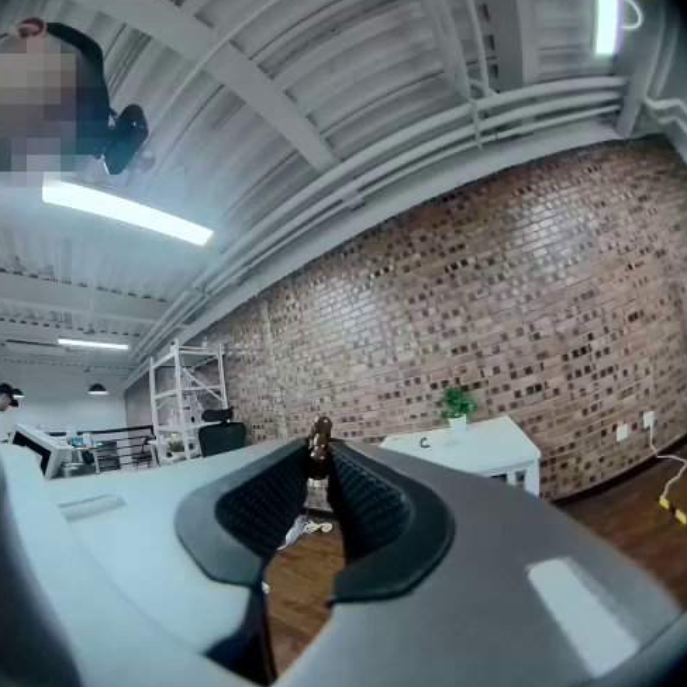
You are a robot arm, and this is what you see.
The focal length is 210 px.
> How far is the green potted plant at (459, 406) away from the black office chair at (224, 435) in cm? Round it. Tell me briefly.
197 cm
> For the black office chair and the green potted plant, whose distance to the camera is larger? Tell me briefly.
It's the black office chair.
